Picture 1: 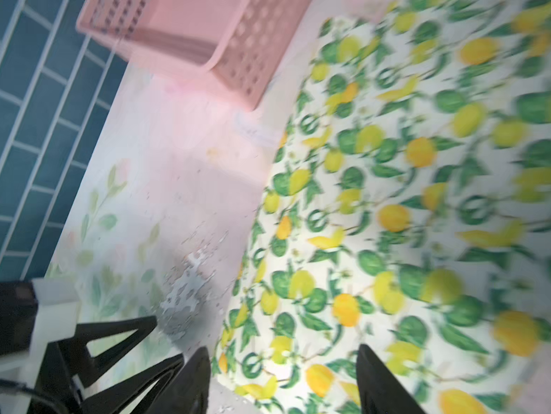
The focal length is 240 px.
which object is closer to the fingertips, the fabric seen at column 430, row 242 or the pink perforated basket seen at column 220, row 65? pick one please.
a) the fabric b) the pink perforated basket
a) the fabric

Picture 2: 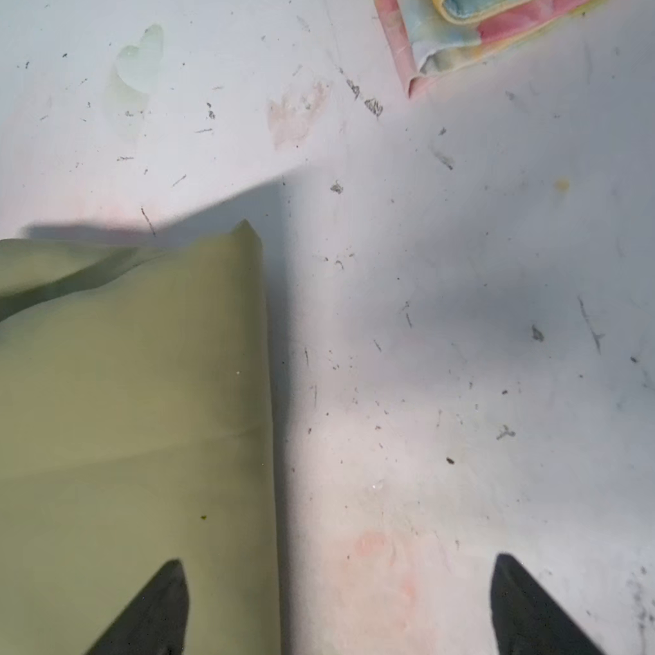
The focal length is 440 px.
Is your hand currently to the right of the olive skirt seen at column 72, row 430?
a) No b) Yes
b) Yes

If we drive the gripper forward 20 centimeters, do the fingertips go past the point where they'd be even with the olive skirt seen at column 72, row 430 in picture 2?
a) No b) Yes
b) Yes

